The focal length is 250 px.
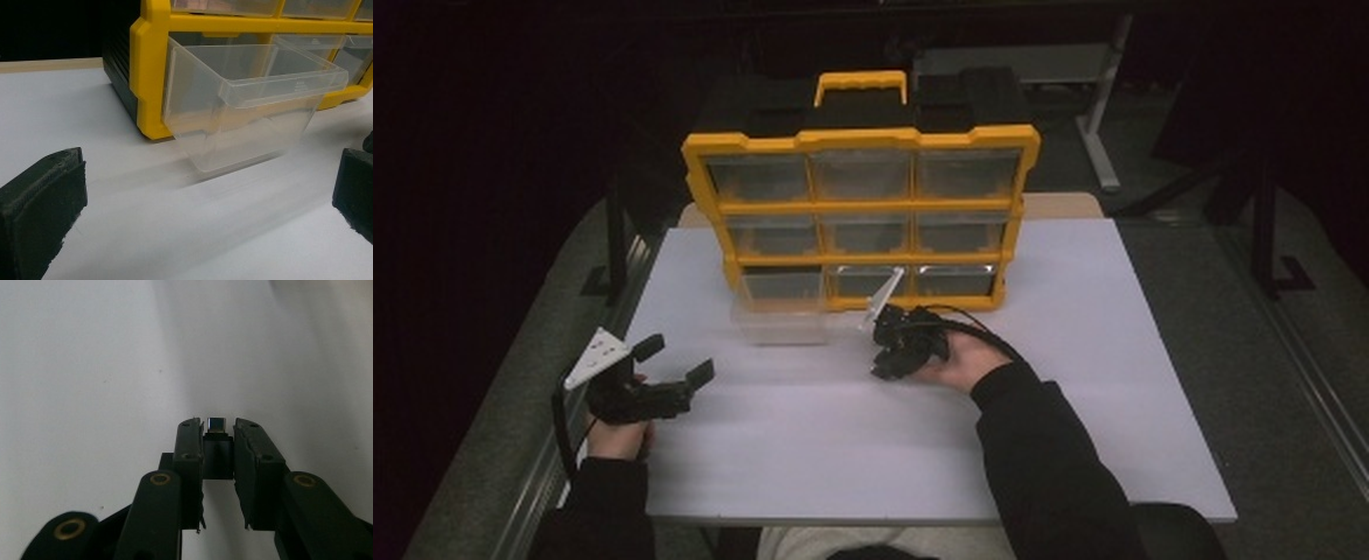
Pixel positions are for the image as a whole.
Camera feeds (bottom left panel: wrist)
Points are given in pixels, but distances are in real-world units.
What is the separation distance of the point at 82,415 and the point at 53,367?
0.105ft

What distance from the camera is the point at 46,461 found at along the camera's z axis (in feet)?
0.422

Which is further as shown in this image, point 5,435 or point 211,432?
point 5,435

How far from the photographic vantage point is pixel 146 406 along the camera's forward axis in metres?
0.131

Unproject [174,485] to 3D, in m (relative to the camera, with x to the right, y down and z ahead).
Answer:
(-0.003, 0.017, 0.065)

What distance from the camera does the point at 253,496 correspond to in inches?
2.84

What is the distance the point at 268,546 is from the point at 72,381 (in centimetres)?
12.8

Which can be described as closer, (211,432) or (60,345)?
(211,432)

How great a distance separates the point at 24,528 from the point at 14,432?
0.048 m

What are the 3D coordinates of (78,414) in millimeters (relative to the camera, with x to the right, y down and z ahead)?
(-56, -3, 132)

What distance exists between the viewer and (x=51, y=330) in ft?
0.464

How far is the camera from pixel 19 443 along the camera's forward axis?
0.430 feet

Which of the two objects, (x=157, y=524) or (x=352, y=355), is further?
(x=352, y=355)

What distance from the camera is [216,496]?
0.400 ft

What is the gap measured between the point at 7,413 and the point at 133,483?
0.252ft

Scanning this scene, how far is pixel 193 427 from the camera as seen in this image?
0.093m

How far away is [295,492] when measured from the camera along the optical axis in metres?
0.063

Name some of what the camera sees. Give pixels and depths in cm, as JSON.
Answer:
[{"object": "small dark block", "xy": [217, 449], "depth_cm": 9.1}]
